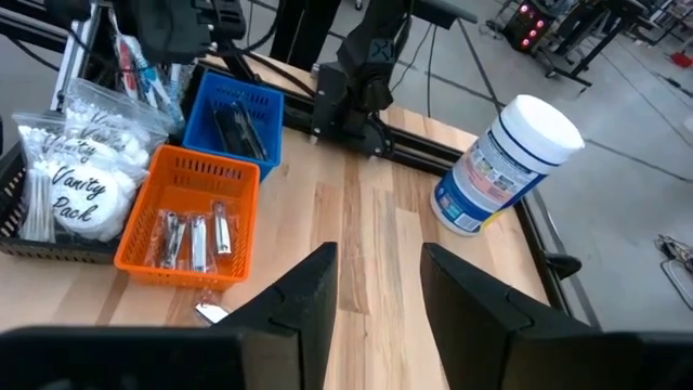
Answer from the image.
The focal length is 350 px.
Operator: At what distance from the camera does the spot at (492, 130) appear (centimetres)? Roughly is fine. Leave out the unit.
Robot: 48
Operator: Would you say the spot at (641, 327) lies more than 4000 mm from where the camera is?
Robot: No
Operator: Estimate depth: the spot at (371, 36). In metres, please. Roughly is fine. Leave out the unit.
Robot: 0.49
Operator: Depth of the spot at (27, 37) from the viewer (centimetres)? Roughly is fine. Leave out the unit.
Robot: 47
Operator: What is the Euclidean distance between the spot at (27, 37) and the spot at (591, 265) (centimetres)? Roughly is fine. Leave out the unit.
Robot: 271
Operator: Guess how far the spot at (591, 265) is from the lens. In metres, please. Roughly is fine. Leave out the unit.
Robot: 2.20
